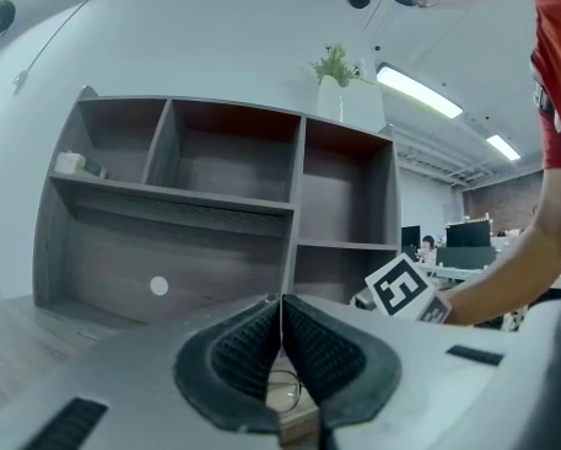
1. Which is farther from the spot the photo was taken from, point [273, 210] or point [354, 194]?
point [354, 194]
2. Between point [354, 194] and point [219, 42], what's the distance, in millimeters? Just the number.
754
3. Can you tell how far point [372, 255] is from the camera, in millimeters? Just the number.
476
